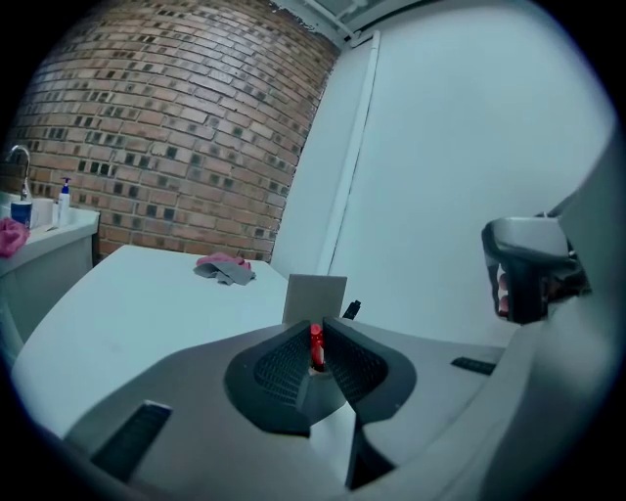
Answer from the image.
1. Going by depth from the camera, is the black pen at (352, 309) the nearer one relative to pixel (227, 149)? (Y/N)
Y
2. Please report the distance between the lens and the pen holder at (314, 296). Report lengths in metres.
0.14 metres
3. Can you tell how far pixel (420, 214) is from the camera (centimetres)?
29 centimetres
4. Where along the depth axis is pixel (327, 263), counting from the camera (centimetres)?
44 centimetres
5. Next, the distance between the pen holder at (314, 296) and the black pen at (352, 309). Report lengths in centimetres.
6 centimetres
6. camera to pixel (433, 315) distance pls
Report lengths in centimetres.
24 centimetres
